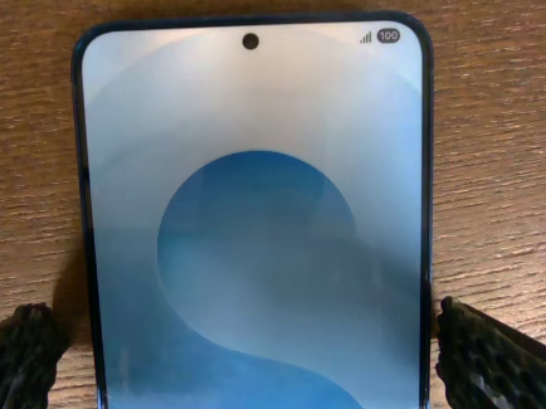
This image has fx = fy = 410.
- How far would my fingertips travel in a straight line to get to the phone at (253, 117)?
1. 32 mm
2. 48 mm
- 2. 48 mm
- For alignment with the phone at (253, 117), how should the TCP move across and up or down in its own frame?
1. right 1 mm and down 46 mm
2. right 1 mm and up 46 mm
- 2. right 1 mm and up 46 mm
